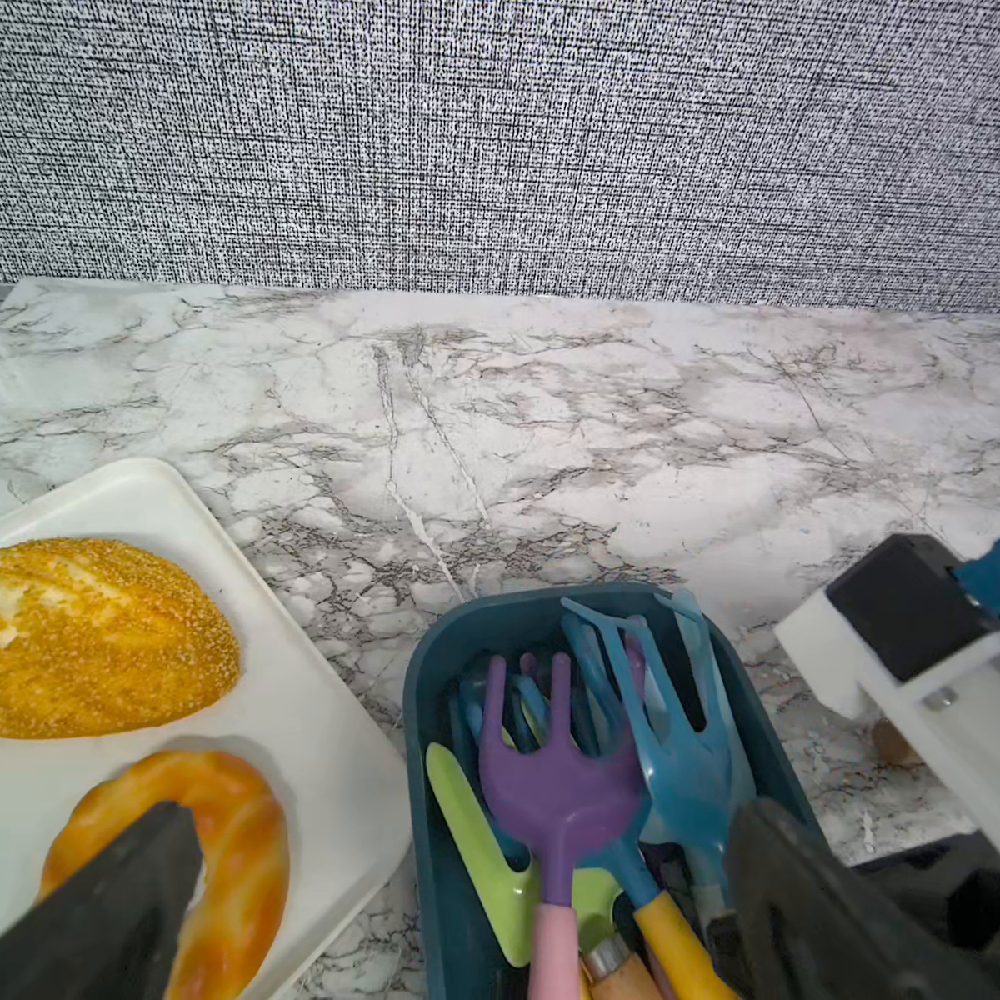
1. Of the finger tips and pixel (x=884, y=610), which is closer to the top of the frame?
pixel (x=884, y=610)
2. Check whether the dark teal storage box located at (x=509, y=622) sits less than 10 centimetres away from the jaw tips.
nope
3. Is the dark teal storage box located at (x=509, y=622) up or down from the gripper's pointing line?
down
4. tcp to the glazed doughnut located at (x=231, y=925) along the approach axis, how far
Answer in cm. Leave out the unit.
6.6
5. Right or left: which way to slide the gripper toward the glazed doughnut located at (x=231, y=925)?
left
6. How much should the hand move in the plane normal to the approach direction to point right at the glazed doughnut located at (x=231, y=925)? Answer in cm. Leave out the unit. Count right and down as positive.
[-8.8, 15.0]
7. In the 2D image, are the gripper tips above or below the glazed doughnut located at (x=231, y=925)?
above
